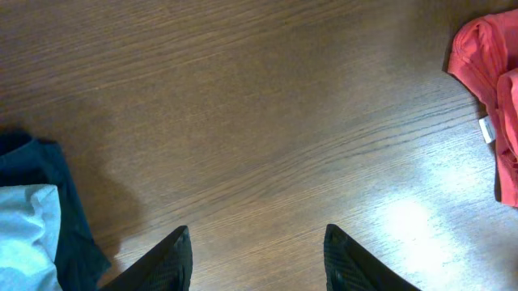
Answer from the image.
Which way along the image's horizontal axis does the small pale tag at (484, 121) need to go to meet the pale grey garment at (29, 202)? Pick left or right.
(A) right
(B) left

B

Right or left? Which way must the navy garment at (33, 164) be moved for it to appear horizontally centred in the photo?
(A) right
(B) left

A

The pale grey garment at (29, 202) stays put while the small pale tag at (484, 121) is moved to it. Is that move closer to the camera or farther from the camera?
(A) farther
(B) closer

B

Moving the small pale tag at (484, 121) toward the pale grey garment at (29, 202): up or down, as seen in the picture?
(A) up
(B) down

B

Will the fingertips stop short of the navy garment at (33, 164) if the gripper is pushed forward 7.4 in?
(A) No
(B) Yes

A

